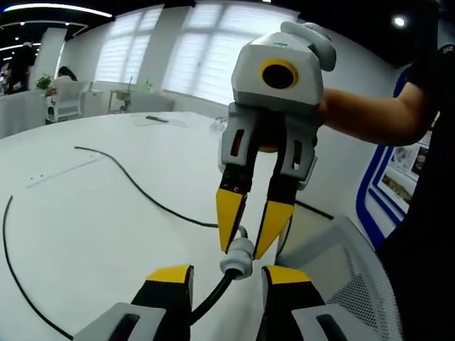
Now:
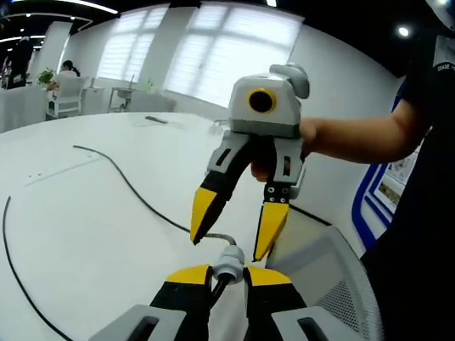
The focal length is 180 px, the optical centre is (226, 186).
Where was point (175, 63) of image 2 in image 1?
[173, 62]
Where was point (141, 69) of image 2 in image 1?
[139, 70]
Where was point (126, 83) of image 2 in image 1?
[124, 85]
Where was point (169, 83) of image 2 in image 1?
[167, 83]
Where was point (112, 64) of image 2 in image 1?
[109, 68]
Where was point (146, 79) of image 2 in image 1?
[144, 80]
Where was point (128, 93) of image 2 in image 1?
[127, 95]
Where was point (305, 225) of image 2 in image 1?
[310, 219]
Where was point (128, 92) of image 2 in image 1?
[127, 94]
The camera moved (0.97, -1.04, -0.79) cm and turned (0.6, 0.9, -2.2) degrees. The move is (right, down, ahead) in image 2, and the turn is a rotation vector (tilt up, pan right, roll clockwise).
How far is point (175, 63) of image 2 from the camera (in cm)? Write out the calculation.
Same point in image 1: (173, 62)
Lens distortion: too large to triangulate
Depth by eye ≈ 240.8 cm
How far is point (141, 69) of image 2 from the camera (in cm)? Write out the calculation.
Same point in image 1: (139, 70)
Lens distortion: too large to triangulate
Depth by eye ≈ 262.3 cm
